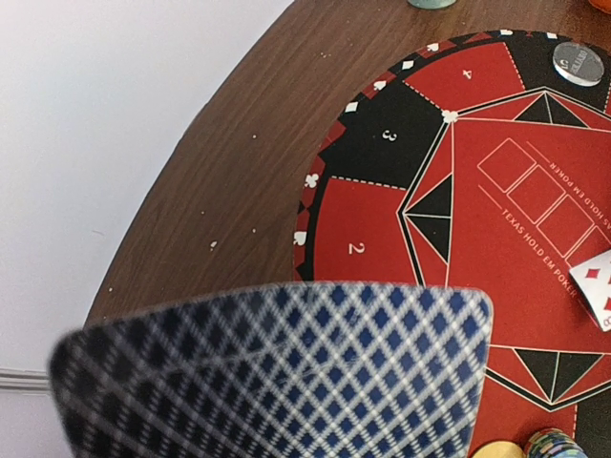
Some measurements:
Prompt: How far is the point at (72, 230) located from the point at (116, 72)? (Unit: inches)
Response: 9.0 inches

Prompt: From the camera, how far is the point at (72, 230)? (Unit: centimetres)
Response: 37.1 centimetres

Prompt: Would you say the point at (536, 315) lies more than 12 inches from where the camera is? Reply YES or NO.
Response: NO

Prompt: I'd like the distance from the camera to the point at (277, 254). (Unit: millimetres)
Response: 312 millimetres

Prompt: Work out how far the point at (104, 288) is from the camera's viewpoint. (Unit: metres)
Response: 0.420 metres

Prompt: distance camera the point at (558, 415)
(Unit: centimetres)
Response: 17.2 centimetres

